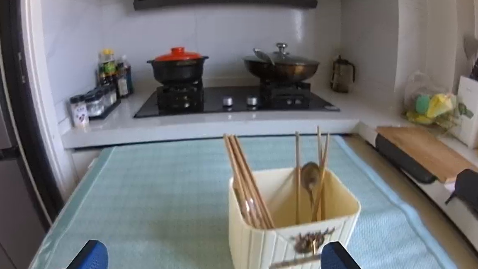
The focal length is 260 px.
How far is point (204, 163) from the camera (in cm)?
66.7
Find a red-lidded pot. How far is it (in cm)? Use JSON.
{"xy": [181, 66], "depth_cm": 91.0}
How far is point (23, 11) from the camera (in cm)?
48.8
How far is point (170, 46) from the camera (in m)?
1.162
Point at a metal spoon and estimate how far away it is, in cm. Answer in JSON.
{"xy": [310, 173], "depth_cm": 37.5}
